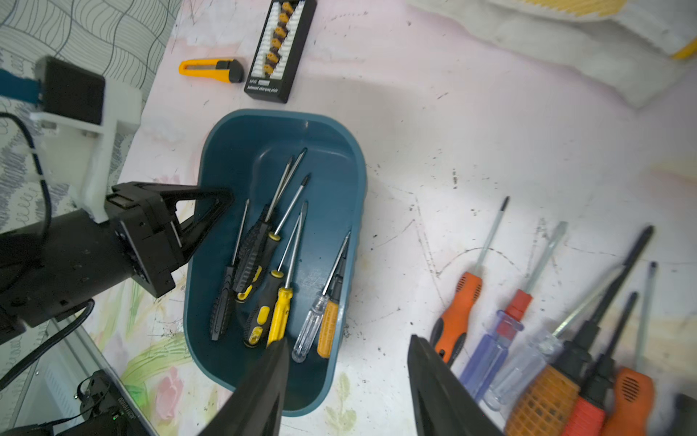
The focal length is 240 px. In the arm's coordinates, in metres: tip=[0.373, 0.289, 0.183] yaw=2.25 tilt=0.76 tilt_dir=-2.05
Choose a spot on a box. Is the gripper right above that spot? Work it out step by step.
Box: pixel (287, 128)
Going straight down, the gripper lands at: (404, 305)
Offset right in the picture ≈ -0.096 m
Offset up in the picture ≈ 0.160 m
Picture right, in the arm's axes = (cos(yaw), sin(yaw)) = (cos(2.25), sin(2.25)) = (-0.628, 0.778)
Picture up, in the arm's axes = (-sin(yaw), cos(yaw)) = (-0.778, -0.628)
Move = offset right · picture right + offset up · picture up = -0.096 · (-0.628, 0.778) + 0.160 · (-0.778, -0.628) = (-0.064, -0.175) m
Target = tip + move = (0.373, 0.289) + (-0.064, -0.175) = (0.309, 0.114) m
Distance to move = √((-0.064)² + (-0.175)²) = 0.186 m
Lined up (within 0.02 m)? 0.186 ≥ 0.02, so no
